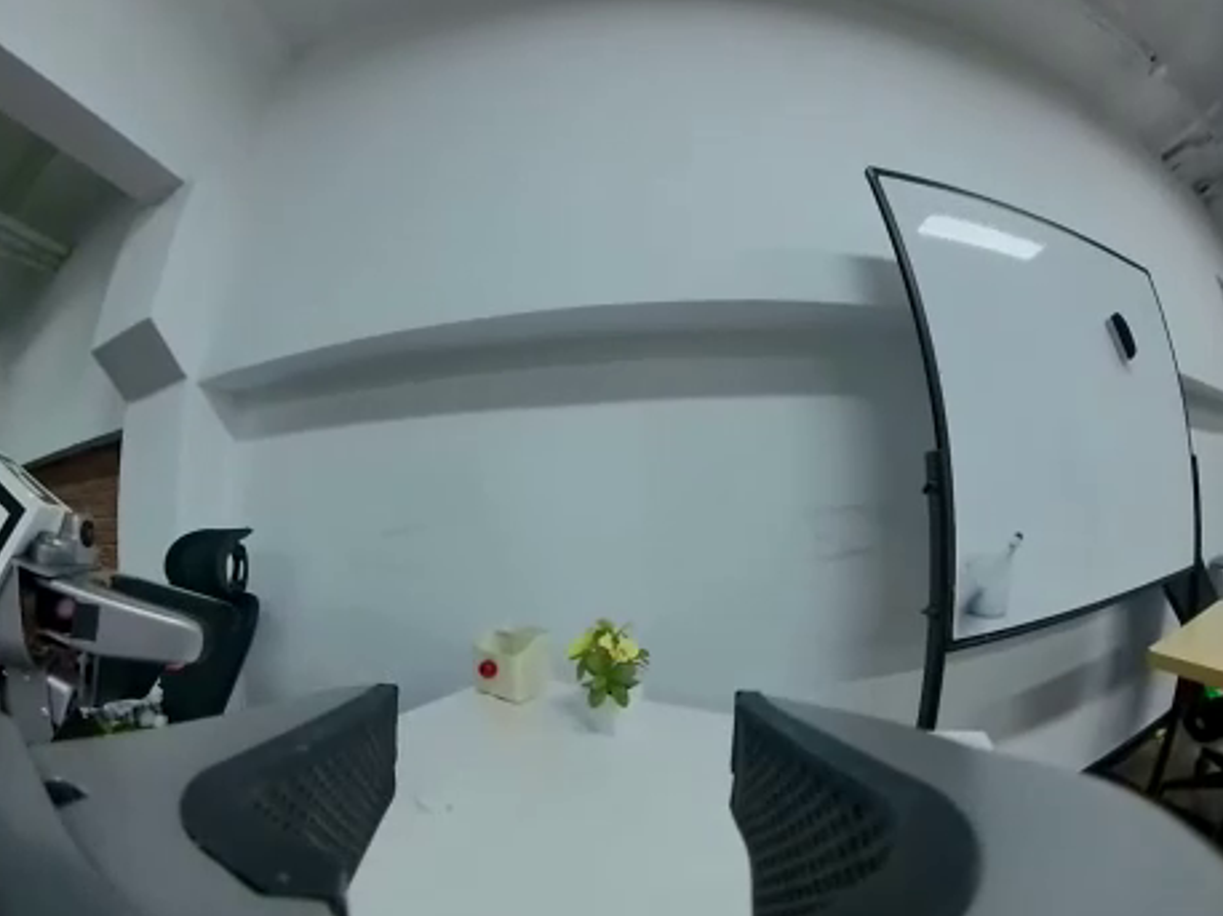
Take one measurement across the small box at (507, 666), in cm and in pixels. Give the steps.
Physical size ≈ 13.0 cm
Opposite edges: (476, 666), (548, 666)
Apparent size = 548 − 476 = 72 px
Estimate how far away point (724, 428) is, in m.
0.91
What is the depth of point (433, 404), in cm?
101.8
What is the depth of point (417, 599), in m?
0.99
